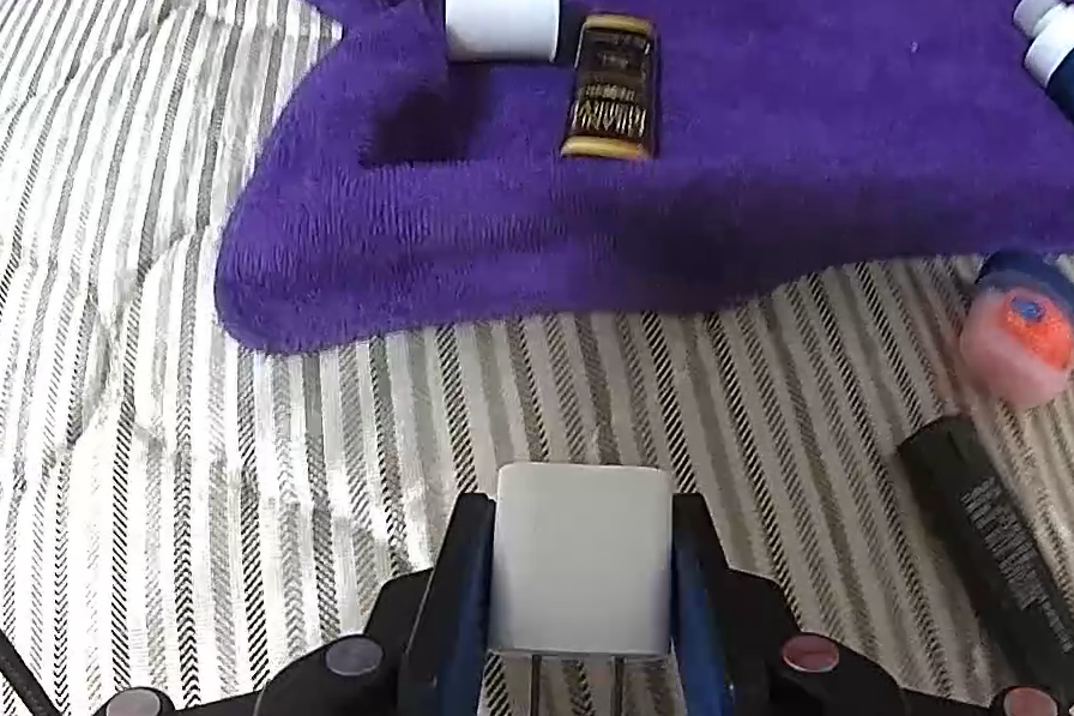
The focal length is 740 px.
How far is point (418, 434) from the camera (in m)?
0.15
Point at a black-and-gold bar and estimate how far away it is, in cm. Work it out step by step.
Pixel: (617, 84)
Edges: (574, 84), (656, 89)
Size in pixels = √((656 − 574)² + (89 − 84)²) = 82 px
Real size ≈ 2.2 cm
Distance = focal length × real size ÷ size in pixels = 740 × 2.2 ÷ 82 = 19.9 cm
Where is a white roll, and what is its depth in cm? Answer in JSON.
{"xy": [504, 12], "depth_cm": 18.7}
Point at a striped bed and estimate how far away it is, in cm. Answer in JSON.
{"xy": [52, 336], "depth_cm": 15.4}
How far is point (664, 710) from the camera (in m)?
0.13
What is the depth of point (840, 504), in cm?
15.6
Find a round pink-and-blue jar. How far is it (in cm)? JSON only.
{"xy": [1023, 330], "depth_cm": 16.4}
